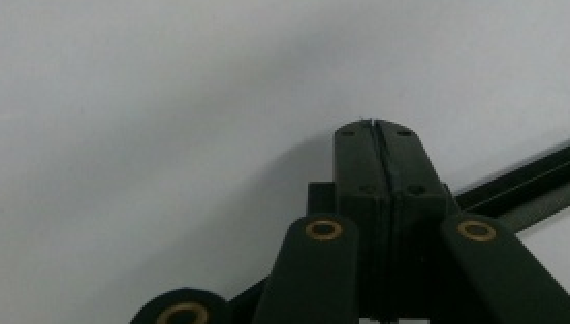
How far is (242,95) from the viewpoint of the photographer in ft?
0.407

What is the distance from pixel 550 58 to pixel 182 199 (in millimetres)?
107

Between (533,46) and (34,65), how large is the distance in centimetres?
14.2

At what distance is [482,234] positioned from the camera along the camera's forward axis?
6.8 cm

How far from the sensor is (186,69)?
0.128 meters

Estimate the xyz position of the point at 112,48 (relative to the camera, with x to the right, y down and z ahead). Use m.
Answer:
(-0.049, -0.033, 0.132)

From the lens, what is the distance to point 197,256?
4.53 inches

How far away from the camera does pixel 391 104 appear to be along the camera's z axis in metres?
0.119

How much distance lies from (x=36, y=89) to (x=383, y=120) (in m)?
0.096

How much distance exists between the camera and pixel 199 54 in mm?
128

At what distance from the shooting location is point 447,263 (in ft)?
0.212

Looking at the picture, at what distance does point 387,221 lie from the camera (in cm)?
7.5

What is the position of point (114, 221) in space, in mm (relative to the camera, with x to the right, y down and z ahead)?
(-43, 15, 120)

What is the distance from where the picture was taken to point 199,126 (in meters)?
0.123

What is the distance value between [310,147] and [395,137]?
32 millimetres

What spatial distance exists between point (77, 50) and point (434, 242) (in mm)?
113

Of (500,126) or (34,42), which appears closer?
(500,126)

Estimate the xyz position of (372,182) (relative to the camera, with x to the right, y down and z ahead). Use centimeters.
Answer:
(1.5, 0.4, 7.8)
